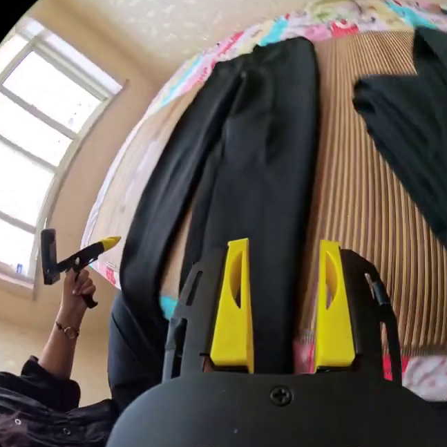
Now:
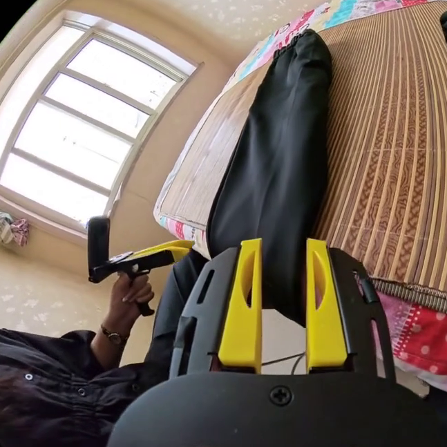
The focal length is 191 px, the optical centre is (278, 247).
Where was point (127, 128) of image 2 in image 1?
[50, 155]
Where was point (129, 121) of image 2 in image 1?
[52, 147]
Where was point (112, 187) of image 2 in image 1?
[37, 224]
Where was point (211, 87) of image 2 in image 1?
[134, 109]
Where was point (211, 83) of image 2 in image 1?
[134, 104]
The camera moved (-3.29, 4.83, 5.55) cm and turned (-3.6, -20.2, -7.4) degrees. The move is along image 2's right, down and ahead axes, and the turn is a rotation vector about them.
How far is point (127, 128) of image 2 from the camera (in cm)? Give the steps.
Match in image 1: (50, 155)
Lens distortion: too large to triangulate
Depth by eye ≈ 120.3 cm
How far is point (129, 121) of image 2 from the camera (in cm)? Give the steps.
Match in image 1: (52, 147)
Lens distortion: too large to triangulate
Depth by eye ≈ 119.3 cm
